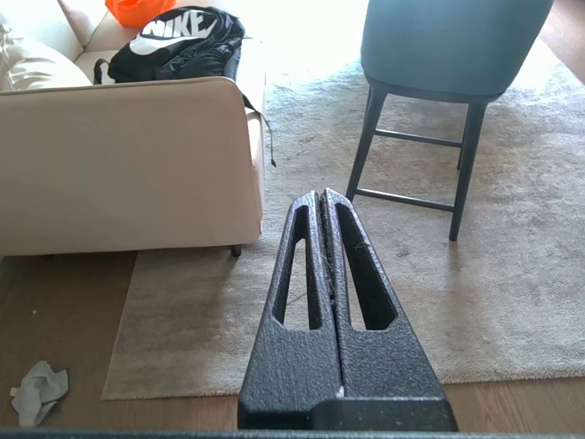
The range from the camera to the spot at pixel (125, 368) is 108.6 cm.
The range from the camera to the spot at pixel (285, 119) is 178.3 cm.
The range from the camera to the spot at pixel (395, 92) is 101.7 cm.
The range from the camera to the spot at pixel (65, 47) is 130.7 cm.
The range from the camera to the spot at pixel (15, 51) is 101.7 cm.
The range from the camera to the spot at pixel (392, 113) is 178.7 cm.
